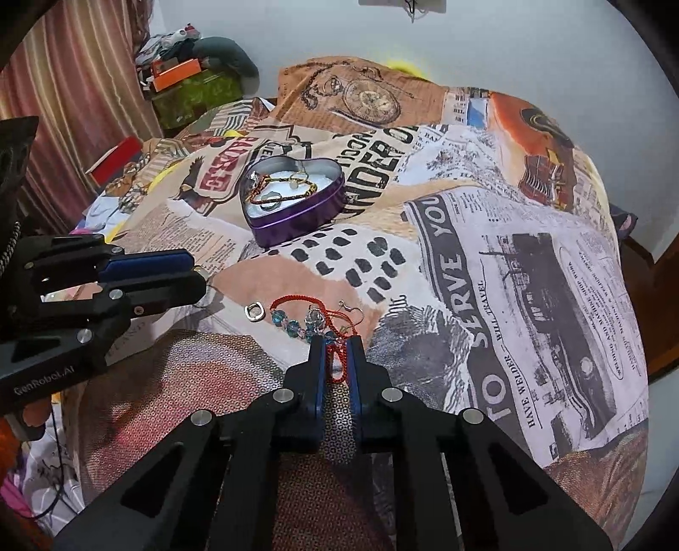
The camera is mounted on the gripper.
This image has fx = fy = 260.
camera range to the newspaper-print cloth at (509, 263): 159 millimeters.
the spot at (258, 367)-to-spot at (207, 118) depth gap: 774 millimeters.
depth of the spot at (389, 166): 266 millimeters.
nearer item, the spot at (136, 451) vs the spot at (254, 173): The spot at (136, 451).
depth reading for the spot at (334, 256): 156 millimeters.
viewer distance to the spot at (365, 329): 128 millimeters.
